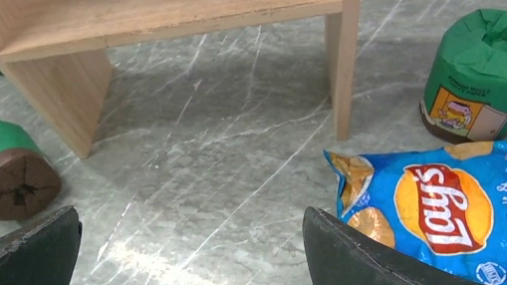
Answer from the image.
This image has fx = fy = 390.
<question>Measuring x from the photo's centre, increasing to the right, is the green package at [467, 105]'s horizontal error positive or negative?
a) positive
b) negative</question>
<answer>a</answer>
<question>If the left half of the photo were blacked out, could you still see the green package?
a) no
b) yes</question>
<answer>b</answer>
